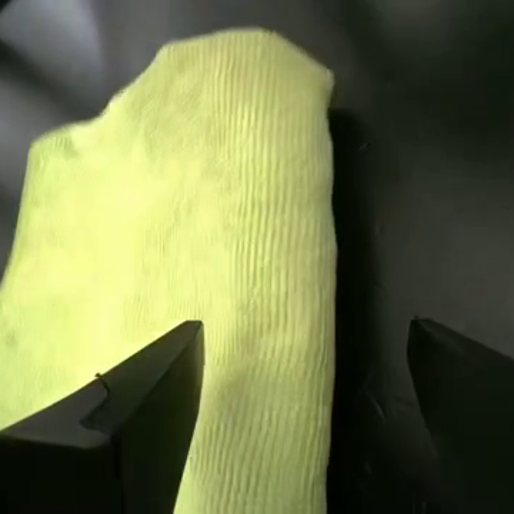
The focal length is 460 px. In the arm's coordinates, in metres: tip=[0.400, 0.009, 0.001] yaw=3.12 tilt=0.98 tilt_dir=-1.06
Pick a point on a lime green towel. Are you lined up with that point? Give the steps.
Lime green towel: at (120, 219)
Where the gripper would land if lowered vertically: (315, 342)
Error right in the picture ≈ -0.077 m
Error up in the picture ≈ 0.058 m
Picture right, in the arm's axes = (cos(yaw), sin(yaw)) = (cos(3.12), sin(3.12)) = (-1.000, 0.022)
Picture up, in the arm's axes = (-sin(yaw), cos(yaw)) = (-0.022, -1.000)
Move = error right · picture right + error up · picture up = -0.077 · (-1.000, 0.022) + 0.058 · (-0.022, -1.000) = (0.076, -0.060) m
Goal = tip + move = (0.400, 0.009) + (0.076, -0.060) = (0.476, -0.051) m
Distance to move = √(0.076² + (-0.060)²) = 0.097 m
Lined up (within 0.02 m)? 0.097 ≥ 0.02, so no
